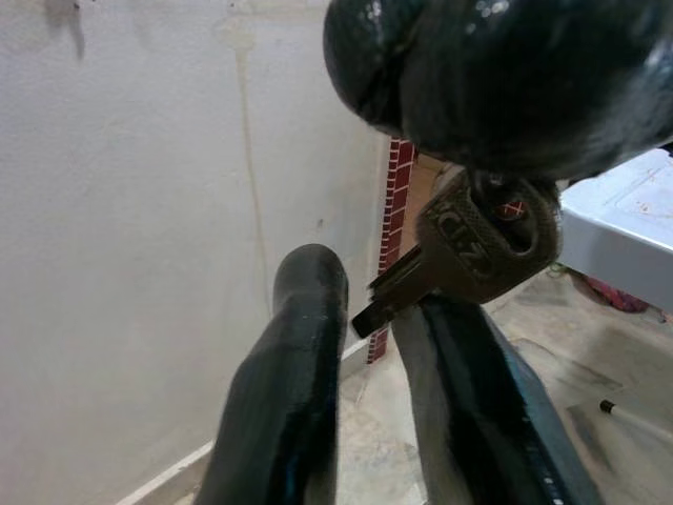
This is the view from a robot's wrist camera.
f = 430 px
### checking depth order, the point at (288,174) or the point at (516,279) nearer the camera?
the point at (516,279)

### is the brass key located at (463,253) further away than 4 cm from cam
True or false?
true

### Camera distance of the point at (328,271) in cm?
roughly 8.7 cm

